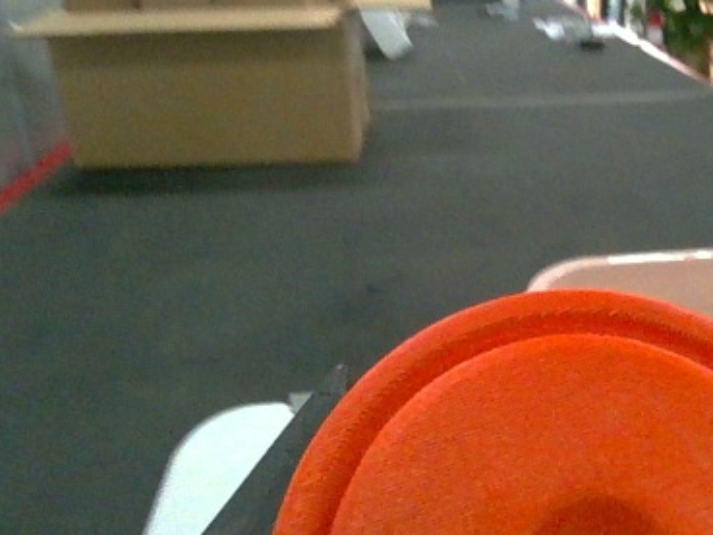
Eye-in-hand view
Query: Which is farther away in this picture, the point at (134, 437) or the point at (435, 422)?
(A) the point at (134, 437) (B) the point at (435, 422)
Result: (A) the point at (134, 437)
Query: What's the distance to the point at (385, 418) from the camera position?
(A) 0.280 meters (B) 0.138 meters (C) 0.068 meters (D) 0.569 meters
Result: (C) 0.068 meters
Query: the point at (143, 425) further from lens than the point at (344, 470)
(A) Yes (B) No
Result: (A) Yes
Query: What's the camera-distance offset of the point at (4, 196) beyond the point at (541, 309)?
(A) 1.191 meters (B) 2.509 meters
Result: (A) 1.191 meters
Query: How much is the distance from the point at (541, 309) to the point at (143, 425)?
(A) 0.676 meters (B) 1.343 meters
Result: (A) 0.676 meters
